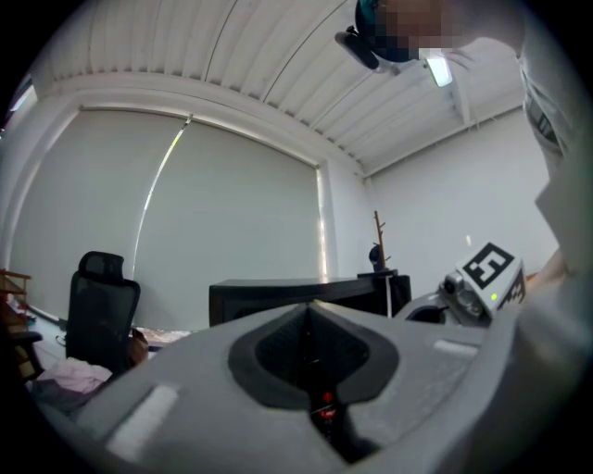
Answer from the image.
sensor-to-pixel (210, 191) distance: 2.12 metres.
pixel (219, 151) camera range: 2.31 metres.
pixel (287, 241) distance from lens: 2.78 metres.
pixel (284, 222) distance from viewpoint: 2.84 metres.
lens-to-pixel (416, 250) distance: 3.05 metres.
